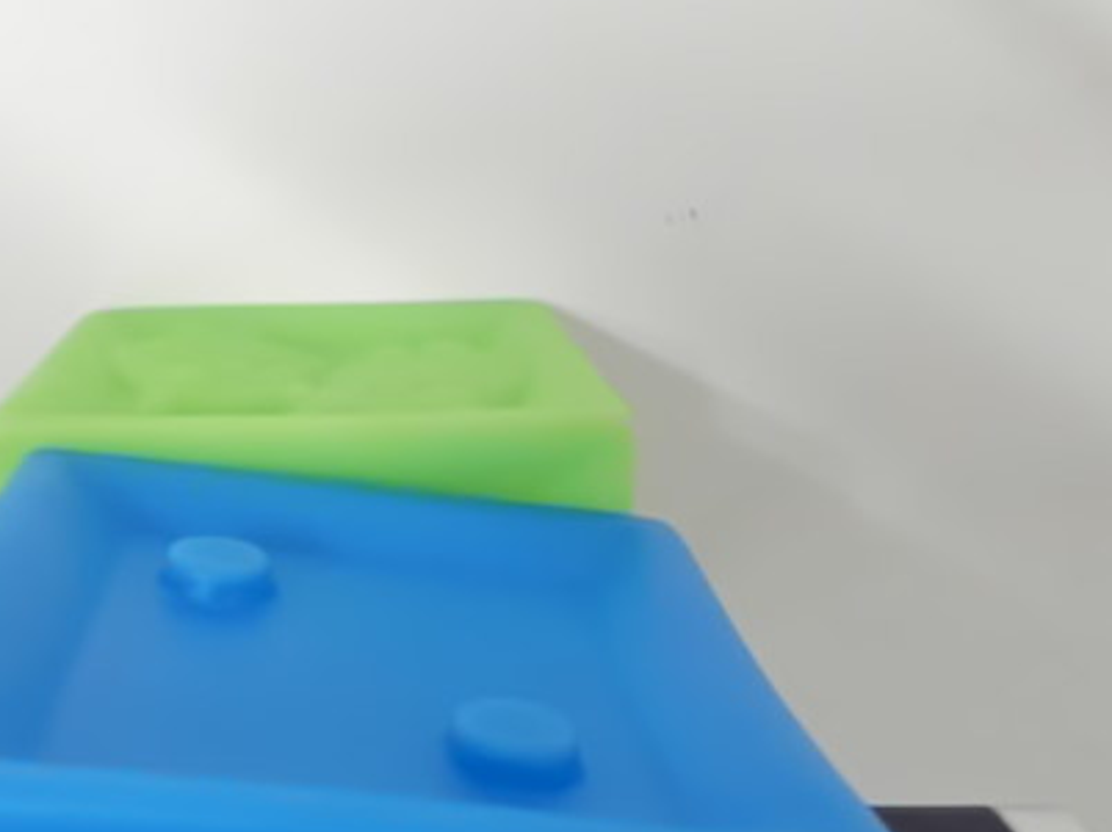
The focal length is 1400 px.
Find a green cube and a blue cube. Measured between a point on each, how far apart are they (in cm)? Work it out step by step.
Green cube: at (432, 396), depth ≈ 12.2 cm
Blue cube: at (250, 797), depth ≈ 7.1 cm
Offset across the image ≈ 2.6 cm
Depth offset = 12.2 - 7.1 = 5.1 cm
Distance = √(offset across the image² + depth offset²) = √(2.6² + 5.1²) = 5.7 cm
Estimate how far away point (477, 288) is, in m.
0.161
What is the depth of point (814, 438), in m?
0.166
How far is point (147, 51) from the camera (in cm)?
15.3
